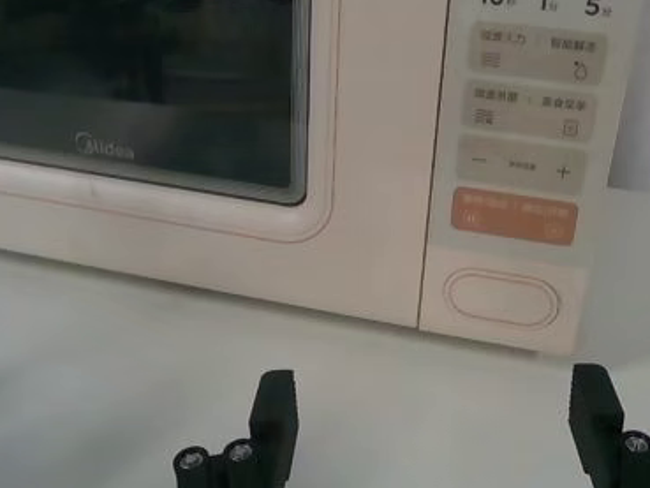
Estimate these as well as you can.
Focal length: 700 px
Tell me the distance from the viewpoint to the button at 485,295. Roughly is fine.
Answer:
~14in
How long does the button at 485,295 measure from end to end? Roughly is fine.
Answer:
~2in
